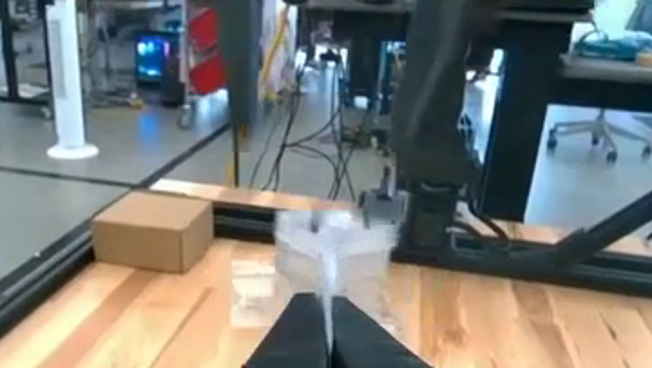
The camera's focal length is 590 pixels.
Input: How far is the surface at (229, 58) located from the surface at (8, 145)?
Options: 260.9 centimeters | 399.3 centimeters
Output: 399.3 centimeters
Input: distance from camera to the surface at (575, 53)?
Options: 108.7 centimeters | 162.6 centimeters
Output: 108.7 centimeters
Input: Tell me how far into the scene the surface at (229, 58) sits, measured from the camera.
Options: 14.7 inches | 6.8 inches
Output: 6.8 inches
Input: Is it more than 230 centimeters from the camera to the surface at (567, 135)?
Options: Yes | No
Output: Yes
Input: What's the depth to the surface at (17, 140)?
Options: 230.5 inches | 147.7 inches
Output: 147.7 inches
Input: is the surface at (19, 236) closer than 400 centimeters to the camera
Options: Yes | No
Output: Yes
